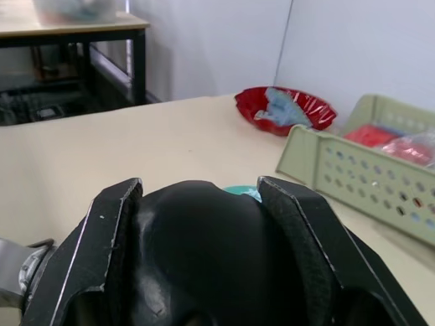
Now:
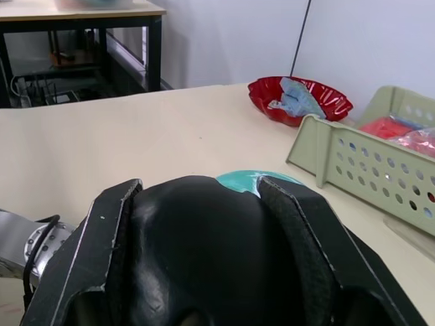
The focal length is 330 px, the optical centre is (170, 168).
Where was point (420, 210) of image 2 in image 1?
[407, 215]
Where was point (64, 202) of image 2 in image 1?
[55, 224]
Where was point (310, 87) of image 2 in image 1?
[295, 96]
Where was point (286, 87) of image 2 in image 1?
[271, 97]
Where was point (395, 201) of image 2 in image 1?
[383, 207]
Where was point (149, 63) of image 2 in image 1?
[134, 75]
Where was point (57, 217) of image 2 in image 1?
[51, 241]
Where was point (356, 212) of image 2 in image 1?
[346, 219]
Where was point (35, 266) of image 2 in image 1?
[31, 292]
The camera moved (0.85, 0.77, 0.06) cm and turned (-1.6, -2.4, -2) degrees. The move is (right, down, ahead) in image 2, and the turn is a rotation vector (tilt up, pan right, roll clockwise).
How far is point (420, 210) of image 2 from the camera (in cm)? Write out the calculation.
In image 1: (407, 215)
Lens distortion: small
With the camera's turn undone = (407, 215) rotated by (1.6, 2.4, 2) degrees = (426, 216)
Shift in x = 426 - 420 = 6 px, too small to triangulate
Depth: about 43.6 cm
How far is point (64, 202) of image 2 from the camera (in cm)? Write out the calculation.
In image 1: (55, 224)
Lens distortion: small
With the camera's turn undone = (55, 224) rotated by (1.6, 2.4, 2) degrees = (69, 210)
Shift in y = 210 - 202 = 8 px, too small to triangulate
Depth: about 50.3 cm
